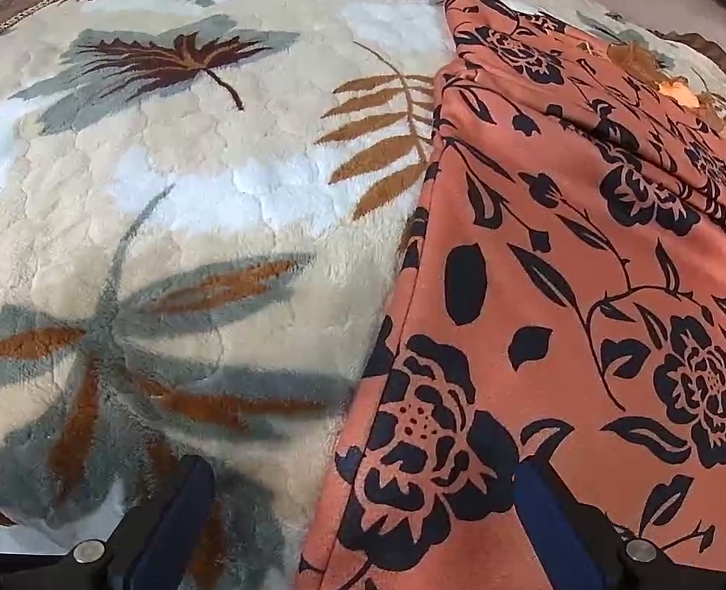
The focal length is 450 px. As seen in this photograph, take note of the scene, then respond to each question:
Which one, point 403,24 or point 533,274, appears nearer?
point 533,274

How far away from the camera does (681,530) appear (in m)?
0.13

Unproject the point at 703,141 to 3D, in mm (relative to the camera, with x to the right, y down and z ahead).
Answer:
(287, -141, 279)

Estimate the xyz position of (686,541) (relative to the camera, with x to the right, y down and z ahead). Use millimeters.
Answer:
(134, 96, 124)

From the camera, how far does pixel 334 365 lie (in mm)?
136

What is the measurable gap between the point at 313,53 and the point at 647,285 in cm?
21.8

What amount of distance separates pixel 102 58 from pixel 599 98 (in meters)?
0.32

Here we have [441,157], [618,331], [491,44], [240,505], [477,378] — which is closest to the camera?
[240,505]

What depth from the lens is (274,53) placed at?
0.23m

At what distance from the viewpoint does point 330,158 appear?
0.18 m

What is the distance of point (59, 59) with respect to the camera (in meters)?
0.20

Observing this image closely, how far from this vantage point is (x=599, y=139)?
0.23 m

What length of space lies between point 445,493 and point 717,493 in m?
0.14

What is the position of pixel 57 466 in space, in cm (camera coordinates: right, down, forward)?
(-9.9, 5.2, 11.1)

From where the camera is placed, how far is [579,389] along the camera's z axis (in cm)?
14.2

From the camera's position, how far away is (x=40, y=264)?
137mm

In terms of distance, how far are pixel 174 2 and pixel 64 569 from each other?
1.152ft

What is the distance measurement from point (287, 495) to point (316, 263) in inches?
3.02

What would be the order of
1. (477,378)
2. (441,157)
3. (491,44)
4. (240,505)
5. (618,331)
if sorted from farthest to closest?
(491,44) → (441,157) → (618,331) → (477,378) → (240,505)

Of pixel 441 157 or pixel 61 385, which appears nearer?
pixel 61 385

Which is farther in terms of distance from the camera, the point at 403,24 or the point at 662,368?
the point at 403,24

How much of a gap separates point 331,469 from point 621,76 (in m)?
0.37

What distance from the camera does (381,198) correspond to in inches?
6.83
